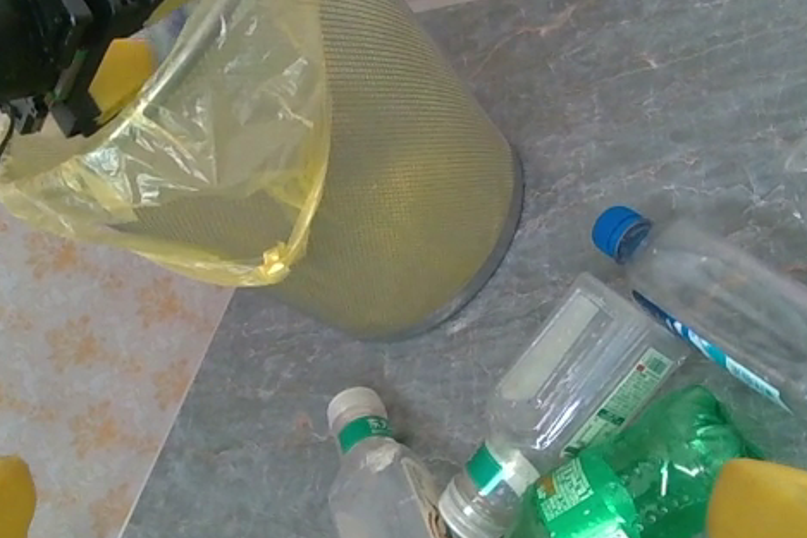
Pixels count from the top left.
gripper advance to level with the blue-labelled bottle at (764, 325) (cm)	19.3
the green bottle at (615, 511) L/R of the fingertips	right
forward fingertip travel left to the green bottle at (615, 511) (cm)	15.4
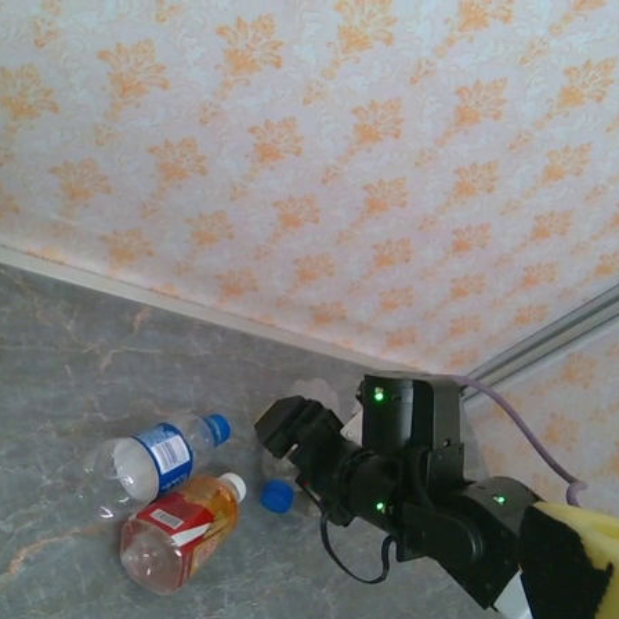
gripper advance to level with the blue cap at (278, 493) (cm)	33.4
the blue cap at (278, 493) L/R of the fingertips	right
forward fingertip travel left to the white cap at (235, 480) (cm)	33.1
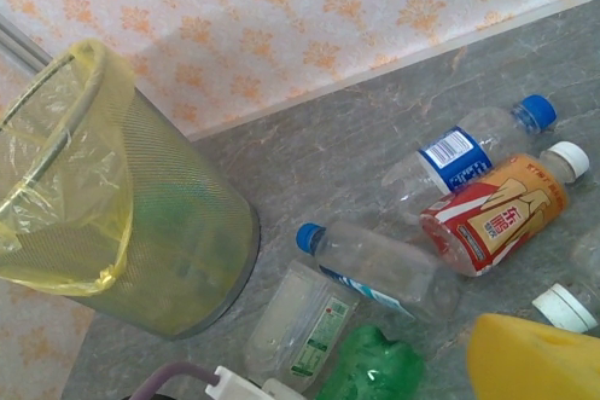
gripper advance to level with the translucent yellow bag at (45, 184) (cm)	26.5
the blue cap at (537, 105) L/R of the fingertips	right
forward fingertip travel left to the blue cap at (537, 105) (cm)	31.7
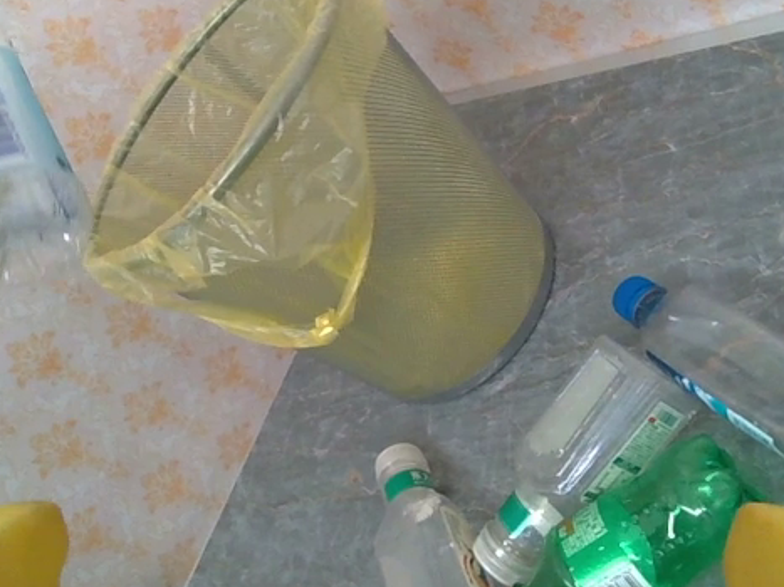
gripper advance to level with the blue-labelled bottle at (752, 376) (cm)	21.7
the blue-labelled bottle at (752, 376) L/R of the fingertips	right
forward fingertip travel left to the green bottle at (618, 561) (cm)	17.1
